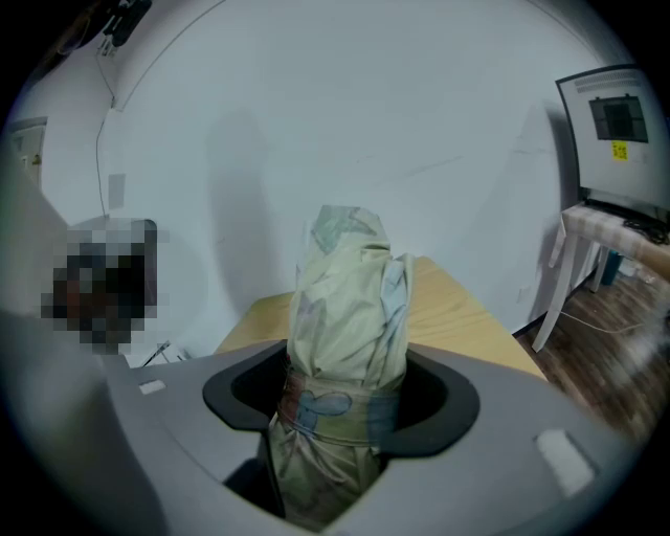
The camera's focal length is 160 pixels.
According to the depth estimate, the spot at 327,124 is thirty-two centimetres from the camera.
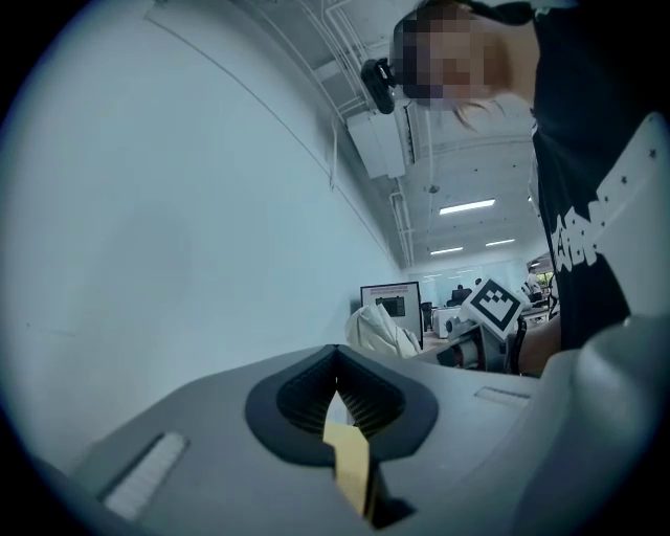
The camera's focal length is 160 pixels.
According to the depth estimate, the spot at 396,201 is two hundred sixty centimetres from the camera.
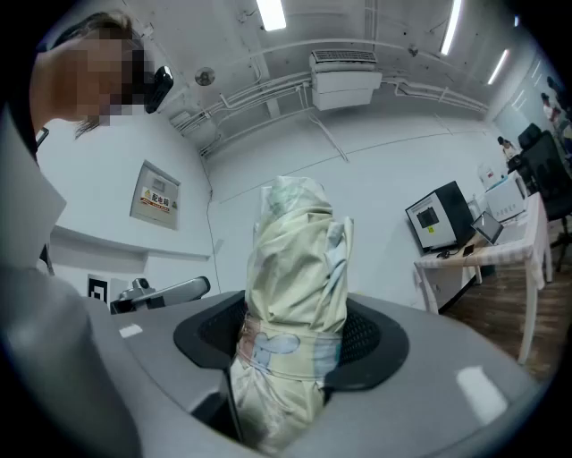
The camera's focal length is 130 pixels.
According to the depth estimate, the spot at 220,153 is one hundred eighty-four centimetres from the camera.
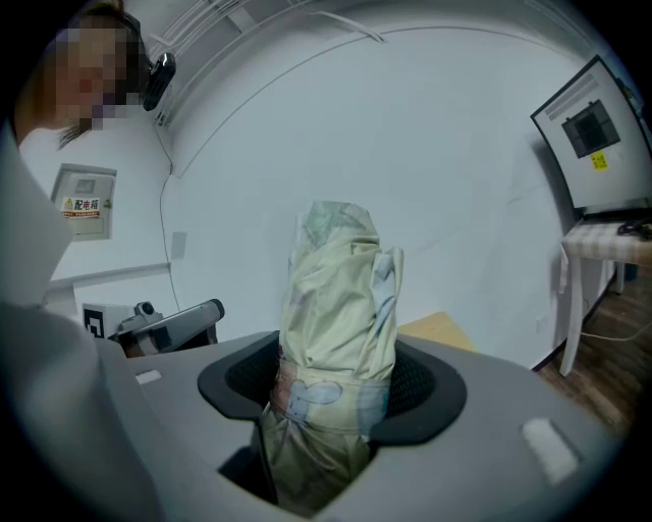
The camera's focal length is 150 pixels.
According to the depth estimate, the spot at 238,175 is sixty-six centimetres from the camera.
